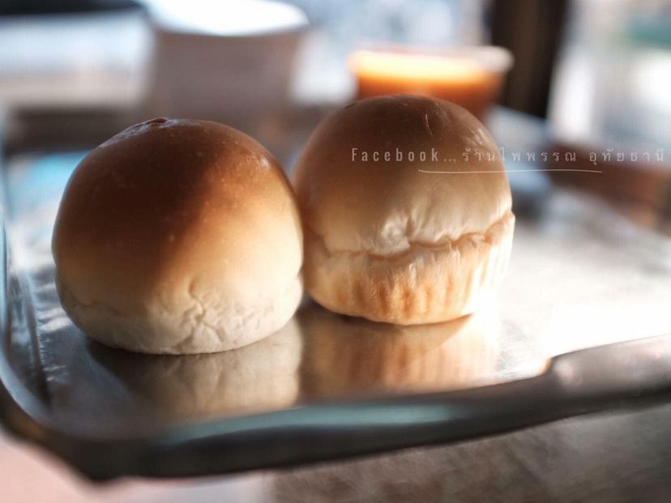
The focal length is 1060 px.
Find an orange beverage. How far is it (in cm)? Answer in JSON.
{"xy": [433, 74], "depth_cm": 49.6}
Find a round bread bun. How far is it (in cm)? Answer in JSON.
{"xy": [178, 240], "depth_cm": 28.7}
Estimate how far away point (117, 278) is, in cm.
28.8
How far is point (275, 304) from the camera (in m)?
0.302
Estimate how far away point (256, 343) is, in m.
0.305
